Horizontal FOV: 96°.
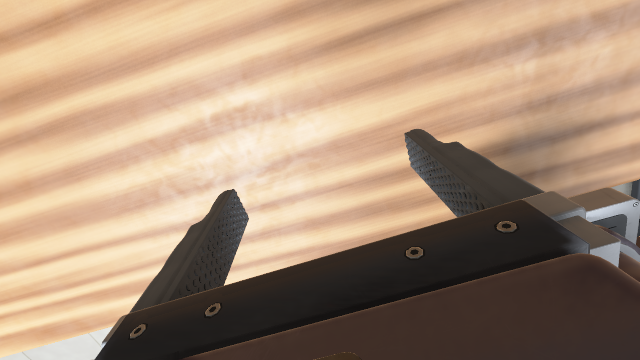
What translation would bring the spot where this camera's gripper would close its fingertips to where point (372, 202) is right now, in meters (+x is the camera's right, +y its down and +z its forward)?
(0.087, 0.039, 0.303)

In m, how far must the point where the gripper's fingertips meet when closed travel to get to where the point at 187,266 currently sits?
0.10

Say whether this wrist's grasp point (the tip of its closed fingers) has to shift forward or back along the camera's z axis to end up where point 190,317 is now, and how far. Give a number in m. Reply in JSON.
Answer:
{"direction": "back", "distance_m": 0.114}

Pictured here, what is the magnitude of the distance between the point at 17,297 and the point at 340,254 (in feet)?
2.53

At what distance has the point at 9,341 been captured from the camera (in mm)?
592

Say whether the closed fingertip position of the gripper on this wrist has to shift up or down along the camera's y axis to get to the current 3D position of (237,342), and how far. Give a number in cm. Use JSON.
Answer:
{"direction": "down", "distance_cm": 3.5}

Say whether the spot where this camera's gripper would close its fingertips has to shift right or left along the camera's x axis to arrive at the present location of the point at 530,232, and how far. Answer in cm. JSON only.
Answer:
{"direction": "right", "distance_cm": 4.2}

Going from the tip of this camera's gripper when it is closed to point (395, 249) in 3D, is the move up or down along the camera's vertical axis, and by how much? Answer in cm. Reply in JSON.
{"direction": "down", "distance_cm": 1.8}

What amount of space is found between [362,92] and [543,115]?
27.8 cm

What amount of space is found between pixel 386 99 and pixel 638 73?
363 mm

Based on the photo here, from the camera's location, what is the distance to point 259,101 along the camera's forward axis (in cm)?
41.8

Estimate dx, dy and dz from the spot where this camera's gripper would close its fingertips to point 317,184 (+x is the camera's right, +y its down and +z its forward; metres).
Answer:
(-0.006, 0.009, 0.287)

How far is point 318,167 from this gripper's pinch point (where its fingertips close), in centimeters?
27.5

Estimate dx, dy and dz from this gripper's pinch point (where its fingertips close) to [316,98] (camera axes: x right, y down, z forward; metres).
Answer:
(-0.007, -0.116, 0.232)

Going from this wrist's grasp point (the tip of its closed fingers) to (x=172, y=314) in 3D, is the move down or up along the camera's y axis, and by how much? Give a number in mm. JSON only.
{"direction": "down", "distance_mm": 36}

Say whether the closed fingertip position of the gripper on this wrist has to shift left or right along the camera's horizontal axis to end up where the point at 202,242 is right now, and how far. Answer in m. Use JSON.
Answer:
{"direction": "left", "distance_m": 0.055}

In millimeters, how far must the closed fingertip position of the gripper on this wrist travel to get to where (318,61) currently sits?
267

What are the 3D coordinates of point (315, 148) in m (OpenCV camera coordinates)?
(-0.007, -0.049, 0.448)

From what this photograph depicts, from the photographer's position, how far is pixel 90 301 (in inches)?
21.90

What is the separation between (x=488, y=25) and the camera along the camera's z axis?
38.7 centimetres
